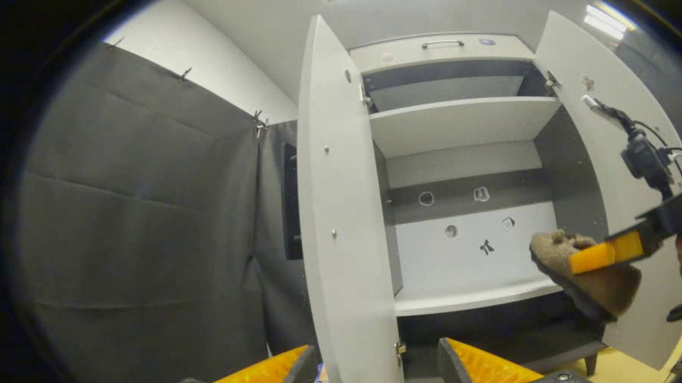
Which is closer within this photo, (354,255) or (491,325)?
(354,255)

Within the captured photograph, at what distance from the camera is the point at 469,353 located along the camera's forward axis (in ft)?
0.309

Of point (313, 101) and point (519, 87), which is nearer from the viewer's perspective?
point (313, 101)

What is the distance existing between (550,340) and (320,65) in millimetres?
846

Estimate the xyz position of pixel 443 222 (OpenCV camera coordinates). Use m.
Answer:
(0.293, 0.094, 0.640)

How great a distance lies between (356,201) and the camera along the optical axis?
33.6 centimetres

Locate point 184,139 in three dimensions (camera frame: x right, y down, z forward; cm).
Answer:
(-69.3, -29.0, 88.9)

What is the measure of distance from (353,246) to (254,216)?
3.294ft

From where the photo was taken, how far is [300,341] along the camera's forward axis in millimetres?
912

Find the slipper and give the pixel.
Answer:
(593,289)

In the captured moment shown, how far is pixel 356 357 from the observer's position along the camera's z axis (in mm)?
206

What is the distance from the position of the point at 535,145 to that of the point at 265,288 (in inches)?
50.48

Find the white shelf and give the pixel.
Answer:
(467, 298)

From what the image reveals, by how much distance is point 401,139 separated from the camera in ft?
2.110

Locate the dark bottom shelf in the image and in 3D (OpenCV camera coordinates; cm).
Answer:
[535, 342], at (49.0, 41.9, 34.0)

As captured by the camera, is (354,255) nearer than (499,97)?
Yes

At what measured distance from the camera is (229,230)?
1.004m

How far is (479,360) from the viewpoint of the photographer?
0.274 feet

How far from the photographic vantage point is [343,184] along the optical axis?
0.978 ft

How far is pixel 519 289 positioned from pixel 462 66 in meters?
0.663
